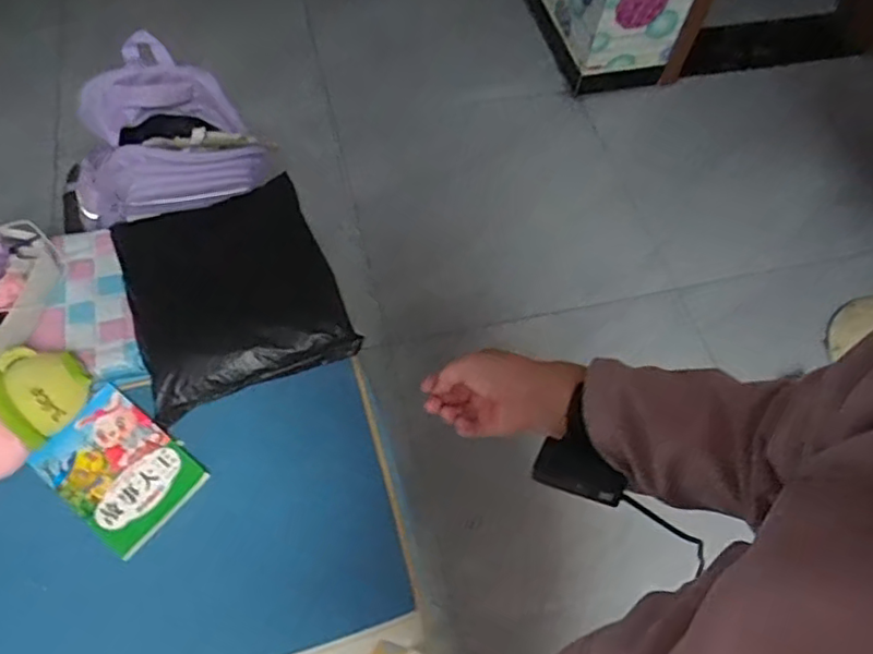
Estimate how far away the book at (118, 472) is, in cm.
108.2
